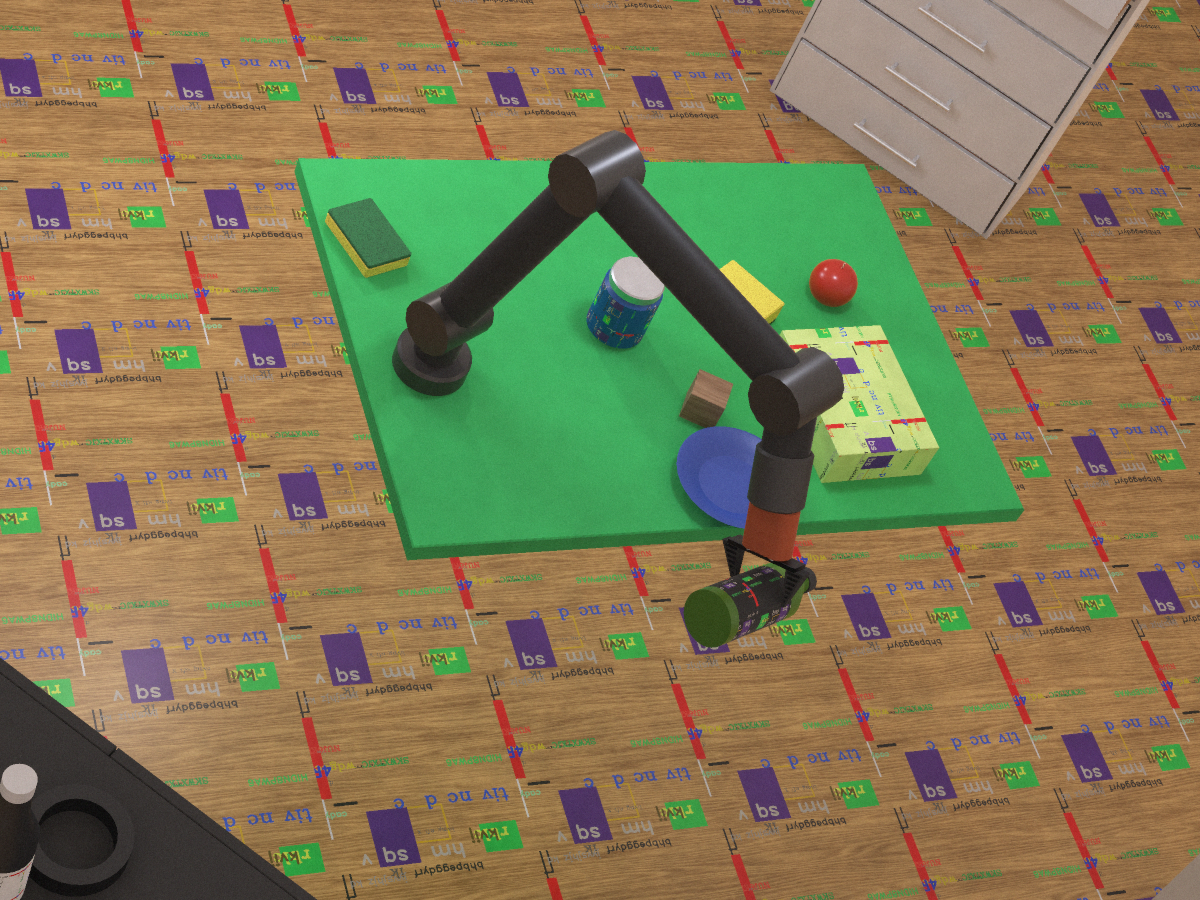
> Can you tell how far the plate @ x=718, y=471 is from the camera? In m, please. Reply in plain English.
3.1 metres from the camera.
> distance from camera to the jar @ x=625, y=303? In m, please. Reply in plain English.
3.1 metres, roughly.
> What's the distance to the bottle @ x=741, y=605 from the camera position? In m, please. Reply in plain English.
2.7 metres or so.
